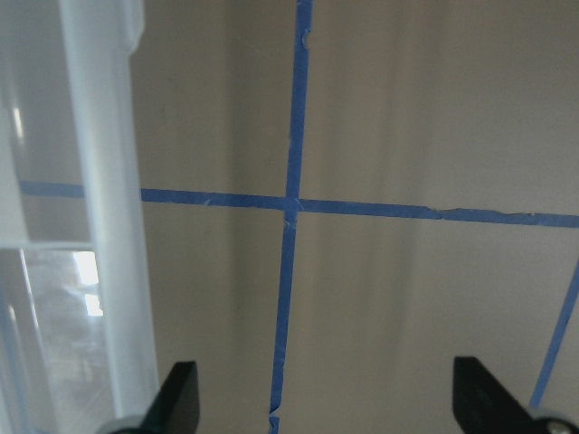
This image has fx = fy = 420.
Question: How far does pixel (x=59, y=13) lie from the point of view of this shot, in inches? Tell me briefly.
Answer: The distance from the camera to pixel (x=59, y=13) is 10.4 in.

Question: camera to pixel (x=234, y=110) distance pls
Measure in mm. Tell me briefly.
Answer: Pixel (x=234, y=110) has a depth from the camera of 289 mm.

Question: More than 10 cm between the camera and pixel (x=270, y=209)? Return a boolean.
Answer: True

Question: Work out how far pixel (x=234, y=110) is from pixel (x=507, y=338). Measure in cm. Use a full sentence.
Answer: The segment joining pixel (x=234, y=110) and pixel (x=507, y=338) has a length of 29.4 cm.

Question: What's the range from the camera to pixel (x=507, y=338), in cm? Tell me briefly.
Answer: The depth of pixel (x=507, y=338) is 35.9 cm.

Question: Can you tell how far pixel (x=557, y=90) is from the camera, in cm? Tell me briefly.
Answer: Looking through the camera, pixel (x=557, y=90) is about 28.9 cm away.

